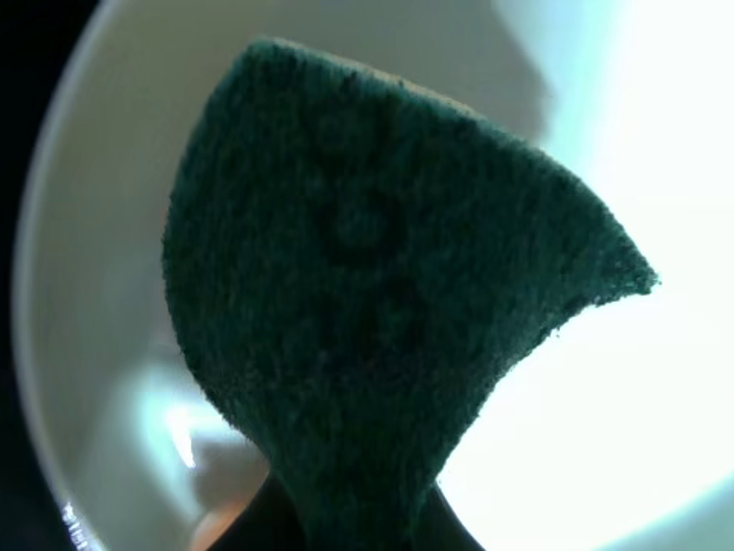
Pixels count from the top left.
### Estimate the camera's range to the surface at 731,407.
13.2 cm.

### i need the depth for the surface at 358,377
6.6 cm.

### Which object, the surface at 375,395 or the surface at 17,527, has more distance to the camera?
The surface at 17,527.

